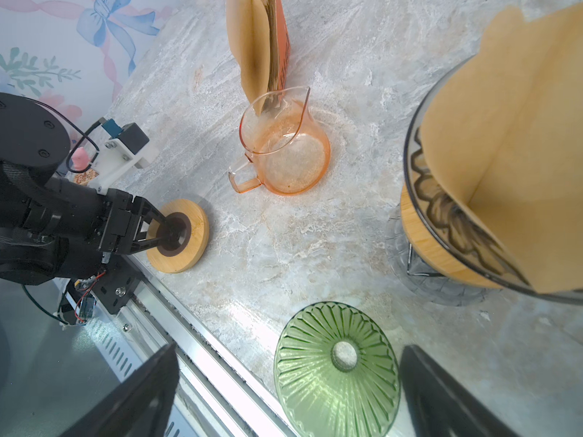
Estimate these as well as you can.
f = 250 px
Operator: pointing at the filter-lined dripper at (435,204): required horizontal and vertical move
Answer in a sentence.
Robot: The move is 0.068 m to the right and 0.043 m up.
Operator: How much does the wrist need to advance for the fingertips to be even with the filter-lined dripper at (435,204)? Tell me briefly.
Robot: Around 0.040 m to go.
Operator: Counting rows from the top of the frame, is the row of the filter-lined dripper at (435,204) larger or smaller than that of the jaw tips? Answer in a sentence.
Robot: The row number is smaller for the filter-lined dripper at (435,204).
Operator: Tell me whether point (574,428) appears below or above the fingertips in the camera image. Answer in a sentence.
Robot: In the camera image, point (574,428) is below the fingertips.
